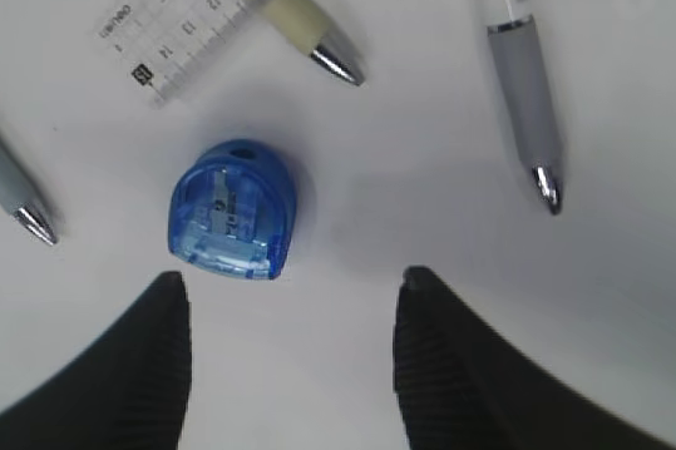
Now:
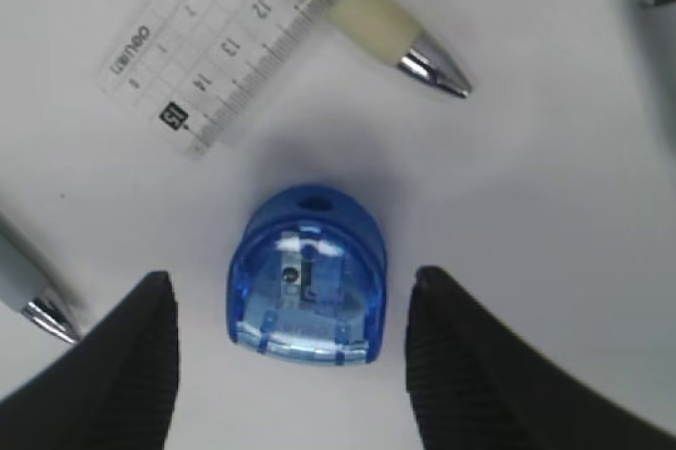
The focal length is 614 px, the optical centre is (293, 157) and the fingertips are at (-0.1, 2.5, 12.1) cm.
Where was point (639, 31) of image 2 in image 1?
[491, 50]
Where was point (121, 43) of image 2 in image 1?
[108, 15]
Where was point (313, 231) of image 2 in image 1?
[238, 173]
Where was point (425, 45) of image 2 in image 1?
[330, 42]
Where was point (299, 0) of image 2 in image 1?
out of view
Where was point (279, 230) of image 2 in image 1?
[212, 170]
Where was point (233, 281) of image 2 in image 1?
[175, 206]
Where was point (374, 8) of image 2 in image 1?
[295, 11]
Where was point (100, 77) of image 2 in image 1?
[91, 39]
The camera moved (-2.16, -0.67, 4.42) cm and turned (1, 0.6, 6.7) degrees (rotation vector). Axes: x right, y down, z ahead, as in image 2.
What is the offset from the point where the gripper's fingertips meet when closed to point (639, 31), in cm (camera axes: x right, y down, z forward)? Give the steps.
In image 1: (491, 50)
Lens distortion: small
Without the rotation = (491, 50) rotated by (-1, -0.6, -6.7) degrees = (470, 39)
Shift in x = 470 − 639 = -169 px
Pixels from centre = 470 − 293 = 177 px
Depth = (focal length × move right − pixels from centre × move ahead) ÷ shift = (614 × (-2.16) − 177 × 4.42) ÷ (-169) = (-1326.24 − 782.34) ÷ (-169) = -2108.58 ÷ (-169) = 12.5 cm
Right of the camera = (x − centre x) × depth ÷ focal length = (639 − 293) × 12.5 ÷ 614 = 7.0 cm
Down from the camera = (y − centre y) × depth ÷ focal length = (31 − 157) × 12.5 ÷ 614 = -2.6 cm
From the fingertips = (right, down, depth) − fingertips = (7.0, -2.6, 12.5) − (-0.1, 2.5, 12.1) = (7.1, -5.1, 0.4) cm
Would closing now pinch that exact spot? no
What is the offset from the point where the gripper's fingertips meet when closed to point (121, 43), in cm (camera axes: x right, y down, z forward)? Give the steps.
In image 1: (108, 15)
Lens distortion: small
Without the rotation = (108, 15) rotated by (-1, -0.6, -6.7) degrees = (87, 49)
Shift in x = 87 − 121 = -34 px
Pixels from centre = 87 − 293 = -206 px
Depth = (focal length × move right − pixels from centre × move ahead) ÷ shift = (614 × (-2.16) − (-206) × 4.42) ÷ (-34) = (-1326.24 − (-910.52)) ÷ (-34) = -415.72 ÷ (-34) = 12.2 cm
Right of the camera = (x − centre x) × depth ÷ focal length = (121 − 293) × 12.2 ÷ 614 = -3.4 cm
Down from the camera = (y − centre y) × depth ÷ focal length = (43 − 157) × 12.2 ÷ 614 = -2.3 cm
From the fingertips = (right, down, depth) − fingertips = (-3.4, -2.3, 12.2) − (-0.1, 2.5, 12.1) = (-3.3, -4.8, 0.1) cm
Would closing now pinch that exact spot? no
